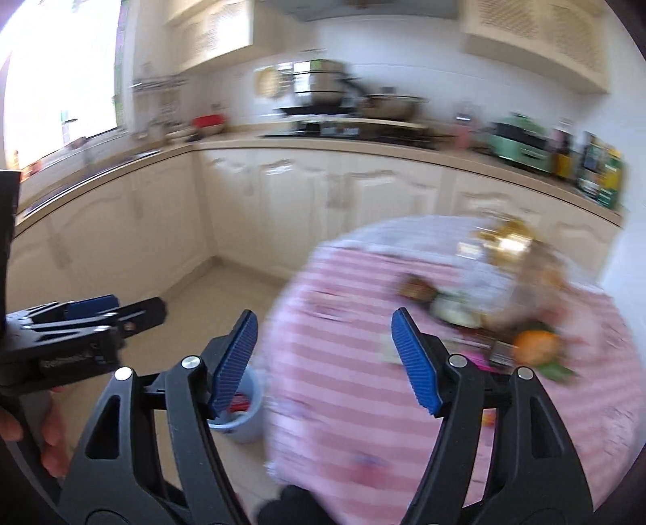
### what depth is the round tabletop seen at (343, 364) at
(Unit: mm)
Approx. 195 mm.

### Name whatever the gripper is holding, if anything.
Nothing; its jaws are empty.

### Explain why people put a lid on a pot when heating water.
A lid traps heat and steam, so the water boils sooner and uses less energy.

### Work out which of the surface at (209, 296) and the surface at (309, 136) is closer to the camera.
The surface at (309, 136).

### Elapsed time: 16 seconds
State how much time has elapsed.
16 seconds have elapsed.

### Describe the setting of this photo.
It is a kitchen with cream cabinets, a long counter and a cloth-covered table.

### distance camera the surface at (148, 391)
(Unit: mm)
Approx. 57 mm.

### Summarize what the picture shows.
An open black gripper with blue pads faces a table with a pink striped cloth and a blurry pile of items, with pots on a stove and bottles on the counter behind it.

